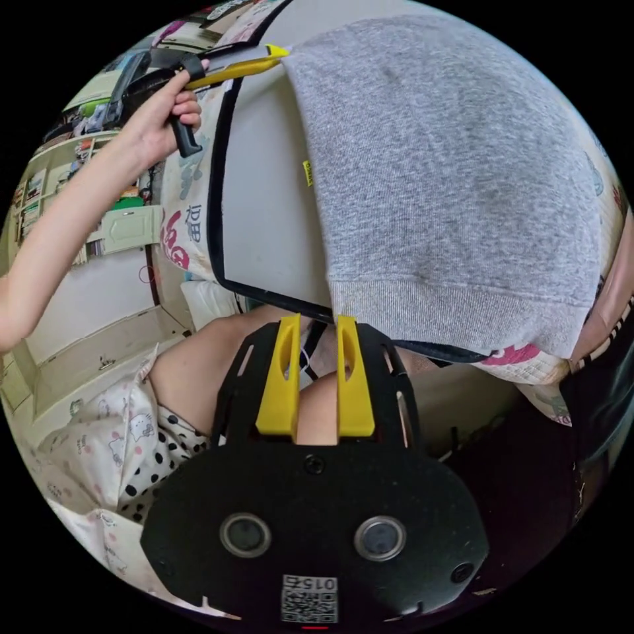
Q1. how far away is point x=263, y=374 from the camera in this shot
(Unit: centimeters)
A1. 8.0 centimetres

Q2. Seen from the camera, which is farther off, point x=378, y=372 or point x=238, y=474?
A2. point x=378, y=372

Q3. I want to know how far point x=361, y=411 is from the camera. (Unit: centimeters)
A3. 6.5 centimetres

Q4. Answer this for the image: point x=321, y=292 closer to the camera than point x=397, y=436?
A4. no

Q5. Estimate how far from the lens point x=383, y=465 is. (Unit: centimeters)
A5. 4.3 centimetres

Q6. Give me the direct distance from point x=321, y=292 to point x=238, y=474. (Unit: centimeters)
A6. 23.0 centimetres

